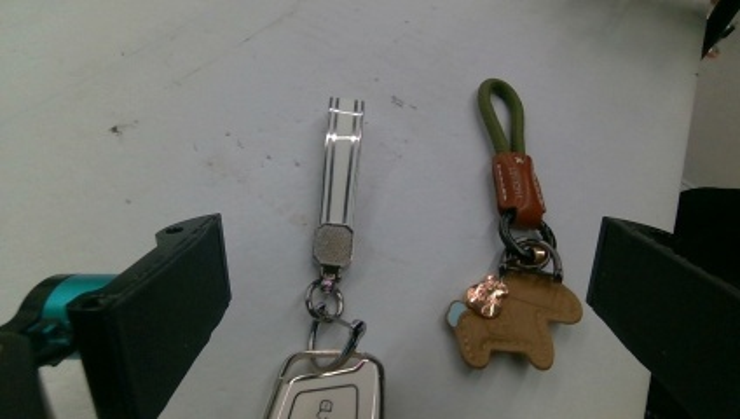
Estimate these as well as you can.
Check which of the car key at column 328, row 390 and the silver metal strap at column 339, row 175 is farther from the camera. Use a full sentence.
Between the car key at column 328, row 390 and the silver metal strap at column 339, row 175, the object deeper in the scene is the silver metal strap.

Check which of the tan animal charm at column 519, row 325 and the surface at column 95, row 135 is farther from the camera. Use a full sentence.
Between the tan animal charm at column 519, row 325 and the surface at column 95, row 135, the object deeper in the scene is the surface at column 95, row 135.

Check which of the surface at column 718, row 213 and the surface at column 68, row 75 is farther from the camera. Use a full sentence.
Between the surface at column 718, row 213 and the surface at column 68, row 75, the object deeper in the scene is the surface at column 718, row 213.

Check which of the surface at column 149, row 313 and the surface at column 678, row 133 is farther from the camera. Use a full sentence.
Between the surface at column 149, row 313 and the surface at column 678, row 133, the object deeper in the scene is the surface at column 678, row 133.

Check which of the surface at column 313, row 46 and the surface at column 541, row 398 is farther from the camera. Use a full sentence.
Between the surface at column 313, row 46 and the surface at column 541, row 398, the object deeper in the scene is the surface at column 313, row 46.

